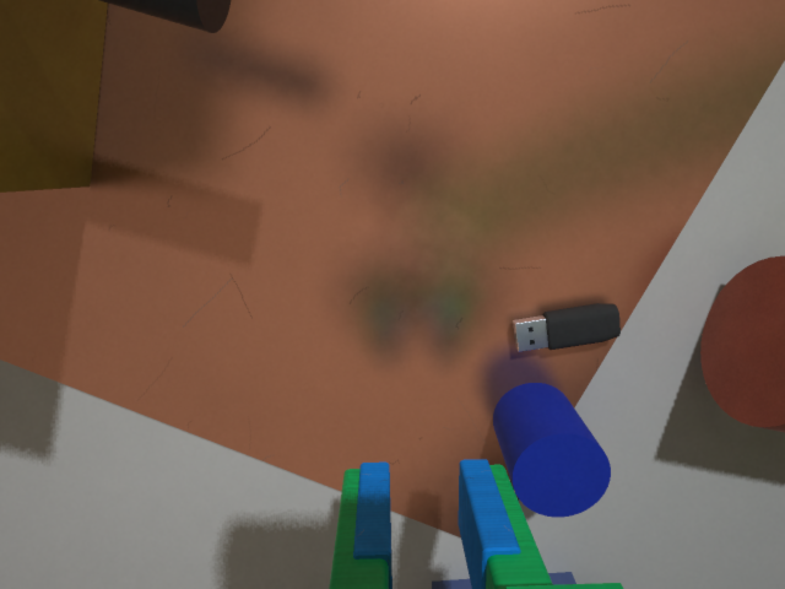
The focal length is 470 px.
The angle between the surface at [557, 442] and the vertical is 90 deg.
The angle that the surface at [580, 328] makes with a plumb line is 90 deg.
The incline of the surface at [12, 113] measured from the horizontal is 90 deg.
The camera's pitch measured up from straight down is 15 deg.
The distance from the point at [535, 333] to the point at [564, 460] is 0.05 m.
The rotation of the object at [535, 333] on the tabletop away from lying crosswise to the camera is 10 deg.
